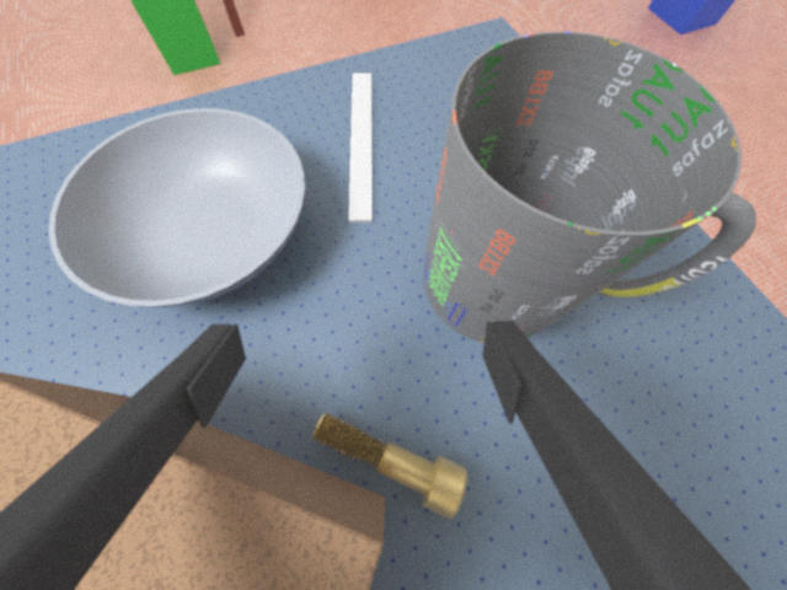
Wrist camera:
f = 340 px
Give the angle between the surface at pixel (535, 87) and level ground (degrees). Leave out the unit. 90
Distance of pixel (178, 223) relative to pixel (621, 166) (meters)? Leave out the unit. 0.279
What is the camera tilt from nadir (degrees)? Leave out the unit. 24
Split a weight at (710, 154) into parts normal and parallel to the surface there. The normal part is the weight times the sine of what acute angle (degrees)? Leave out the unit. 0
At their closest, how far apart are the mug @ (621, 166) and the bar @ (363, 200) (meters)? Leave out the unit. 0.049
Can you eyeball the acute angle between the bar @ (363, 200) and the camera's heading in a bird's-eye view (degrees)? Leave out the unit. 4
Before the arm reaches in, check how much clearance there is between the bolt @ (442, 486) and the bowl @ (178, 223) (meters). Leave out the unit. 0.087
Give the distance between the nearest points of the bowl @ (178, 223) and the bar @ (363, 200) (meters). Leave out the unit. 0.038
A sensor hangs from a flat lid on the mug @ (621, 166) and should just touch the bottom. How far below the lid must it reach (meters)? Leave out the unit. 0.126
